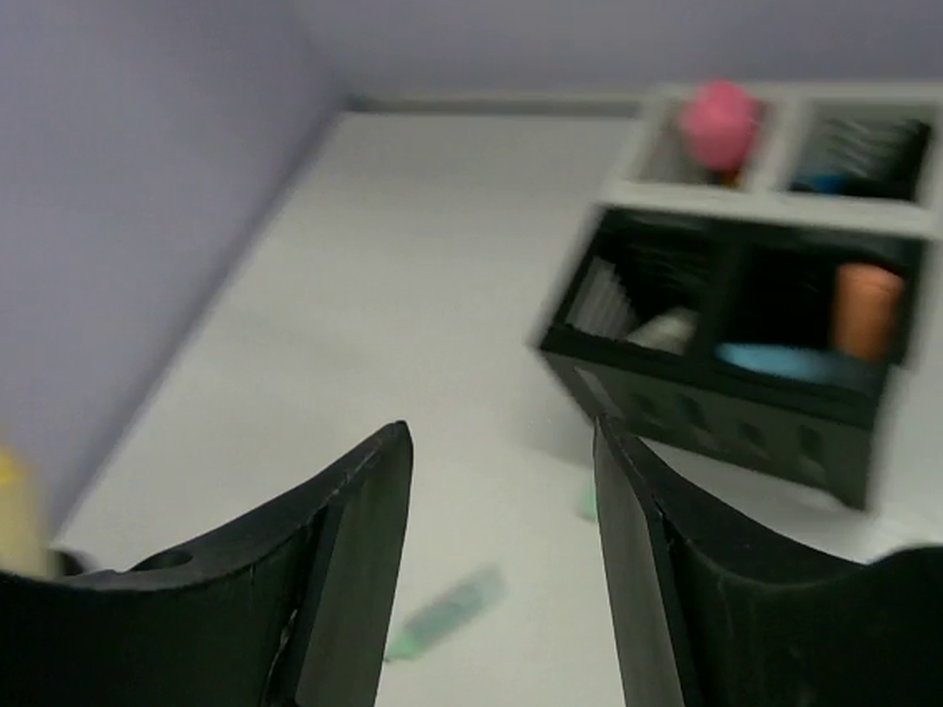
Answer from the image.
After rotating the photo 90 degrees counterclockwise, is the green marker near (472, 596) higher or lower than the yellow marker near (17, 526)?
Higher.
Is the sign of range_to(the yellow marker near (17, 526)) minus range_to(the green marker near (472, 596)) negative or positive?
Negative.
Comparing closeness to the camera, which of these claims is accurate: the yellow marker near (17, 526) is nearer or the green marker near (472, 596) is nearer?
The yellow marker is nearer.
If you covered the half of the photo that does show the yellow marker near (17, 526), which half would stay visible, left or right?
Right.
